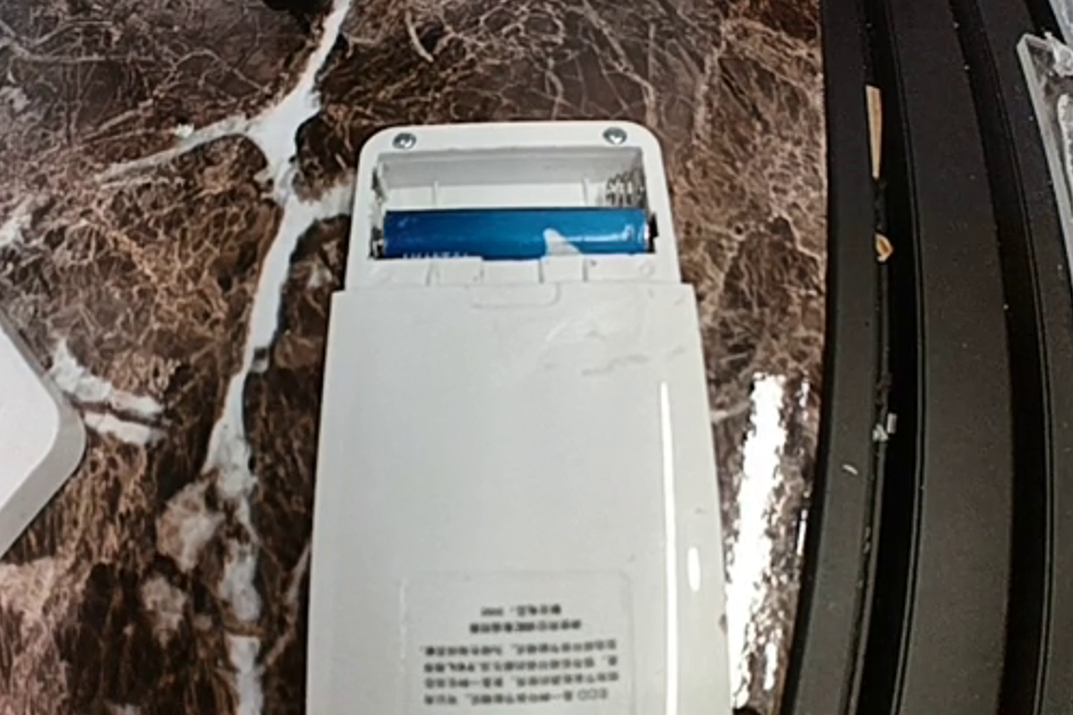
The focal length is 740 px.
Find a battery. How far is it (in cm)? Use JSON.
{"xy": [494, 233], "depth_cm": 11.6}
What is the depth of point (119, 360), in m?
0.124
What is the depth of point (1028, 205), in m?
0.133
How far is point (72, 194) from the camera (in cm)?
14.1
